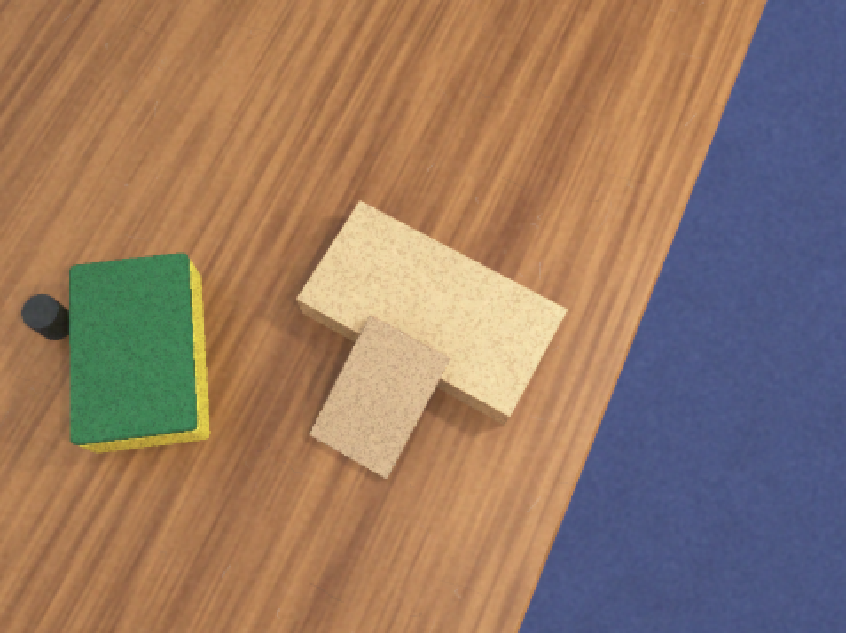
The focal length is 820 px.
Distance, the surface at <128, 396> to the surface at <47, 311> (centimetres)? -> 7.2
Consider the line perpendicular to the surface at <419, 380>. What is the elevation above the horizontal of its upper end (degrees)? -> 66
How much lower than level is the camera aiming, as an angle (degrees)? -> 72
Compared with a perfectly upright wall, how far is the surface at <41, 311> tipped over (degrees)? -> 90
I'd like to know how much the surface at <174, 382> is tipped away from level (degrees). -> 0
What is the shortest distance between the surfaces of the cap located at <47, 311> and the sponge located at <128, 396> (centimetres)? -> 1.0
